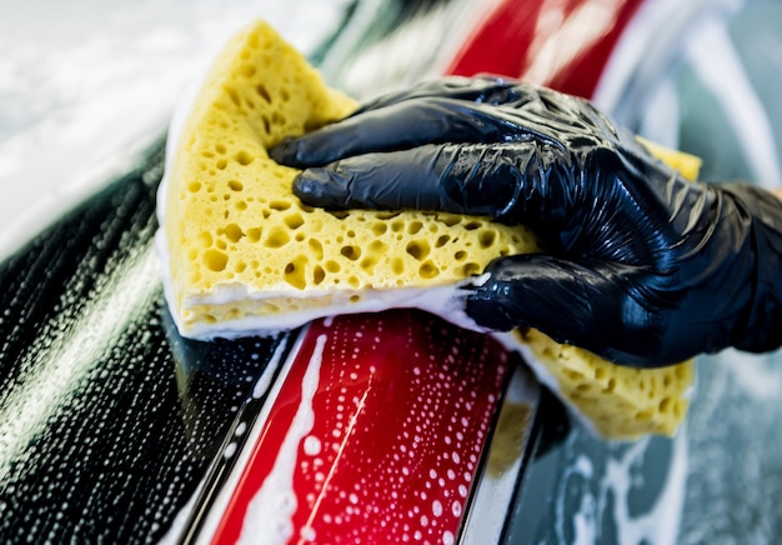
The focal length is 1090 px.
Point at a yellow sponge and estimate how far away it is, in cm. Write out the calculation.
Pixel: (337, 254)
Endpoints: (169, 149), (678, 423)
Apparent size = √((678 - 169)² + (423 - 149)²) = 578 px
Actual size ≈ 18.5 cm
Depth = focal length · actual size / apparent size = 1090 · 18.5 / 578 = 34.9 cm
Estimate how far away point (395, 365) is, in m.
0.347
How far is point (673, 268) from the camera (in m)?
0.349
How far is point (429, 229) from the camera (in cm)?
34.7
